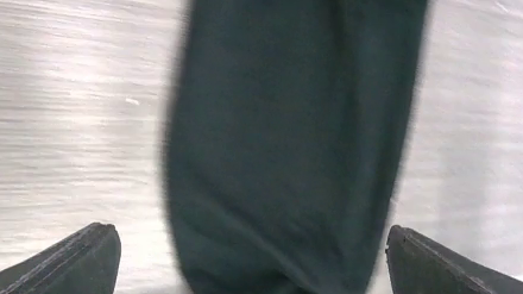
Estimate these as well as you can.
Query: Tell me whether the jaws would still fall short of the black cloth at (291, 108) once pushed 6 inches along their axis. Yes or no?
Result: Yes.
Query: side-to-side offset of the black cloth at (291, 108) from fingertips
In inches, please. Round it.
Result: Right: 1 inch.
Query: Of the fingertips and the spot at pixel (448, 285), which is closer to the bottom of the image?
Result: The spot at pixel (448, 285) is nearer the bottom of the image than the fingertips.
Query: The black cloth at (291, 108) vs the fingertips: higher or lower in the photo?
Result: The black cloth at (291, 108) is higher in the photo.
